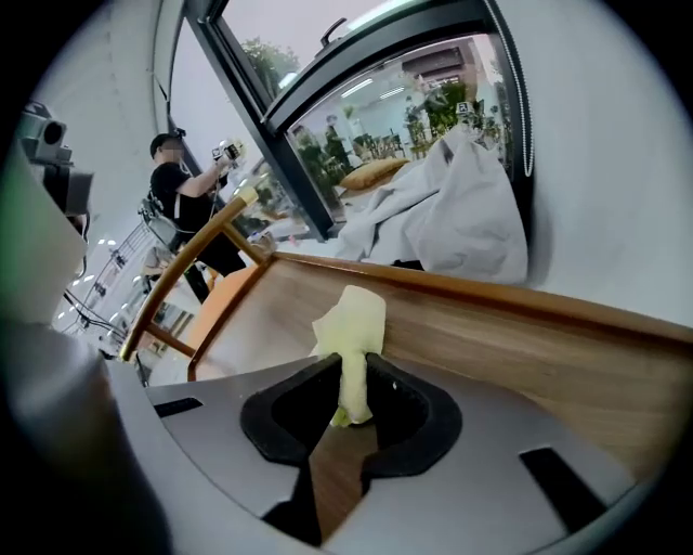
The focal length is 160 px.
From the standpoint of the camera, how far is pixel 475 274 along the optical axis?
244 millimetres

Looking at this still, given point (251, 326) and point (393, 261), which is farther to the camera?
point (393, 261)

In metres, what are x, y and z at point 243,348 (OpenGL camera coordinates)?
(-0.147, -0.096, -0.185)

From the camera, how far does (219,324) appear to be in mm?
248

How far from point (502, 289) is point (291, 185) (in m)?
0.877

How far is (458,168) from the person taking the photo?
0.217 metres

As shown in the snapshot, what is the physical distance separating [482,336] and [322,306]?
140mm

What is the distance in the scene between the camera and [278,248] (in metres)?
1.236

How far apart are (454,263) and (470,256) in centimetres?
3.1

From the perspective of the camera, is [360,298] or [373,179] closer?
[360,298]

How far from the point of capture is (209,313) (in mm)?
536

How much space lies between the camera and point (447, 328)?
98mm

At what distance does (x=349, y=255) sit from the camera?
54.2cm

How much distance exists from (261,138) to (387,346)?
36.02 inches

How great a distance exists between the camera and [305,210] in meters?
0.806

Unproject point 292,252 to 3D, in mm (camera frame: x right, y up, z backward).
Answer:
(-408, 166, -1061)

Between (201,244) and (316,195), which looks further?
(316,195)
